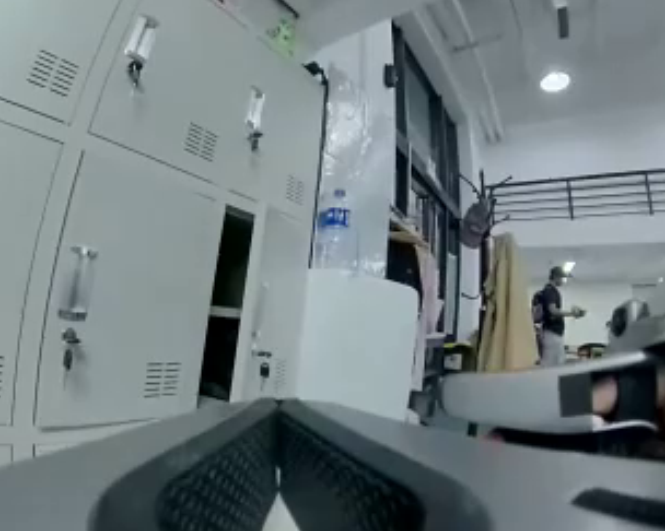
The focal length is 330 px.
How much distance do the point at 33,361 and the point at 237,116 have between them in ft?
1.953

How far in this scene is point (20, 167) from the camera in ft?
1.019

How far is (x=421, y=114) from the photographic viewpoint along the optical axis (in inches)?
175.47

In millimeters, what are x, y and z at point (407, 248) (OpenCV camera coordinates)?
(425, -96, 1879)

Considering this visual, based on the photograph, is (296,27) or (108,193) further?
(296,27)

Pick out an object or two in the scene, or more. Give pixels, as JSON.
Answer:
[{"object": "railed mezzanine", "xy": [635, 191]}]

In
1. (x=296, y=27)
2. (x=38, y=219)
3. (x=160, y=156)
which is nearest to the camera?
(x=38, y=219)

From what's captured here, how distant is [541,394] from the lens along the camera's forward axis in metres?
0.142

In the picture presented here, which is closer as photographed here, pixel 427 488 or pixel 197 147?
pixel 427 488

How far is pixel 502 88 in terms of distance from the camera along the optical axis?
5.212 metres

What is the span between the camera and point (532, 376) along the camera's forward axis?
147 mm

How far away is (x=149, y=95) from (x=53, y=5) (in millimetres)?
225

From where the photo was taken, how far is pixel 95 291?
0.409m

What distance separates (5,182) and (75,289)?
181 mm

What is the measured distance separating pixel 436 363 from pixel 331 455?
3.436m

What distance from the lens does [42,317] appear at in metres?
0.344

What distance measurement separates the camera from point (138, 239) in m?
0.470

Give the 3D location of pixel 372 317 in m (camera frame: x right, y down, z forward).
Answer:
(0.115, 0.148, 0.941)
